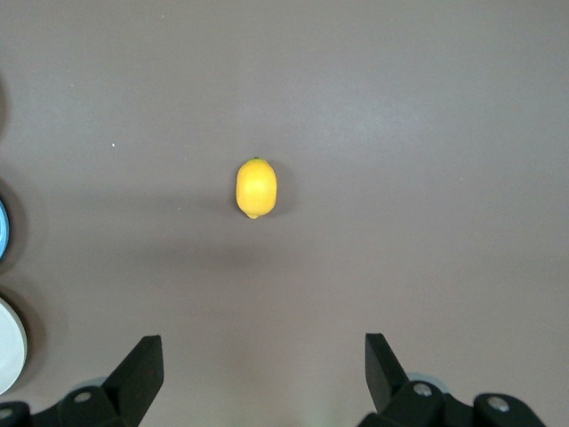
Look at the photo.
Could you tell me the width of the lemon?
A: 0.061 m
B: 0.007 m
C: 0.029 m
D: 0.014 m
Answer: A
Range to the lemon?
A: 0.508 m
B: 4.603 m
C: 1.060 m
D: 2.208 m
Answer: A
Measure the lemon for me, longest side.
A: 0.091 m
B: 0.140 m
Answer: A
